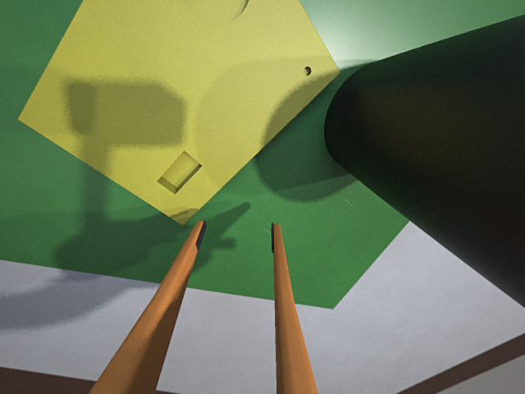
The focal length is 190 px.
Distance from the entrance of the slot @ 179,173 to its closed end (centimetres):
1.0 centimeters
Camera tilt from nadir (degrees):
29 deg
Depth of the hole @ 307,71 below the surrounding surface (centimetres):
0.4 centimeters
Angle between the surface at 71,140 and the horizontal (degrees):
0 deg
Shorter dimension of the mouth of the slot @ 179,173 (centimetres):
1.5 centimeters
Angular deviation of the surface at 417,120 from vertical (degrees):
1 deg
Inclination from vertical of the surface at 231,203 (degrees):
90 deg
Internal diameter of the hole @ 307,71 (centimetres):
0.5 centimeters
